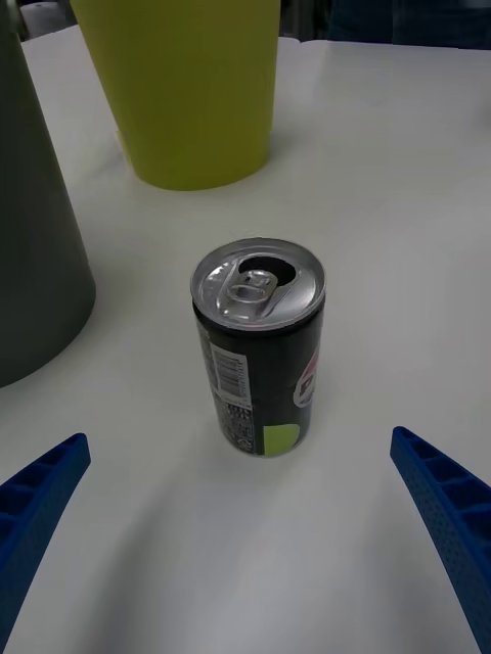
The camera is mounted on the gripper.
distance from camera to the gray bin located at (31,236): 8.8 inches
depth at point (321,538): 7.3 inches
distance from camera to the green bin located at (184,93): 13.2 inches
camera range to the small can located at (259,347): 5.7 inches
